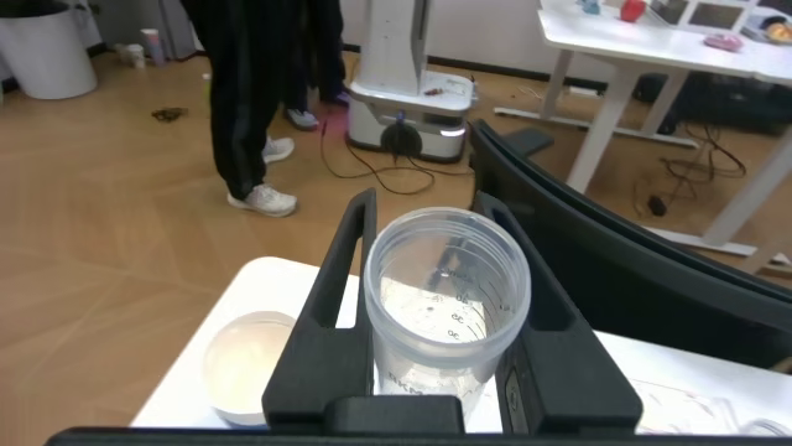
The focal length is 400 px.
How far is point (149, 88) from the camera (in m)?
2.309
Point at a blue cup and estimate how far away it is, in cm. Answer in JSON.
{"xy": [248, 364], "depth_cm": 26.4}
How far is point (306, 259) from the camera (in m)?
1.400
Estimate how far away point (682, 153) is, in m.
2.211
